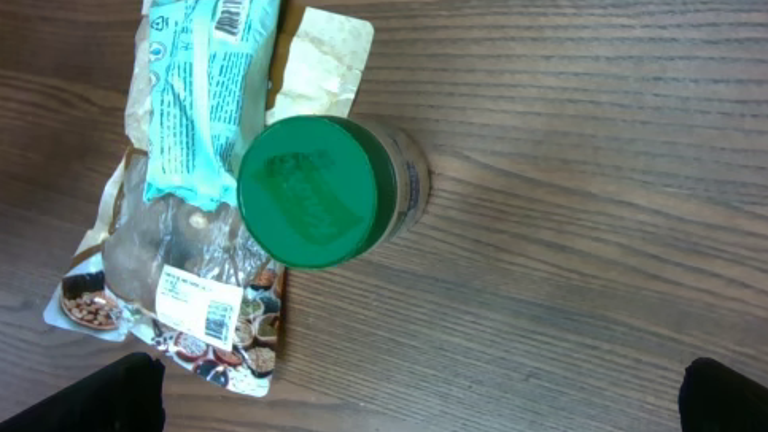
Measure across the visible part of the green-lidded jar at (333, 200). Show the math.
Real size ~ 6.1 cm
Edges: (333, 116), (333, 264)
Size in pixels = 264 - 116 = 148 px
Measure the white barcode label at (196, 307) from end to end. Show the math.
Real size ~ 5.1 cm
Edges: (155, 295), (238, 320)
Size in pixels = sqrt((238 - 155)**2 + (320 - 295)**2) = 87 px
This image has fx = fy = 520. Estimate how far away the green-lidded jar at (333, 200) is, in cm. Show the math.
Distance = focal length * real size / size in pixels = 520 * 6.1 / 148 = 21.4 cm
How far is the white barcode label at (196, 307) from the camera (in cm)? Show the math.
Distance = focal length * real size / size in pixels = 520 * 5.1 / 87 = 30.5 cm
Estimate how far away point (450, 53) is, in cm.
28.1
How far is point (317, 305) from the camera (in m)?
0.313
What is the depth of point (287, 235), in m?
0.219
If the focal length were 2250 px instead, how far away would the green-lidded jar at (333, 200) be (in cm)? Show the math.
Distance = focal length * real size / size in pixels = 2250 * 6.1 / 148 = 92.7 cm
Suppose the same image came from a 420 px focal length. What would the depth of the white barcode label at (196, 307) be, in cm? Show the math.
Distance = focal length * real size / size in pixels = 420 * 5.1 / 87 = 24.6 cm
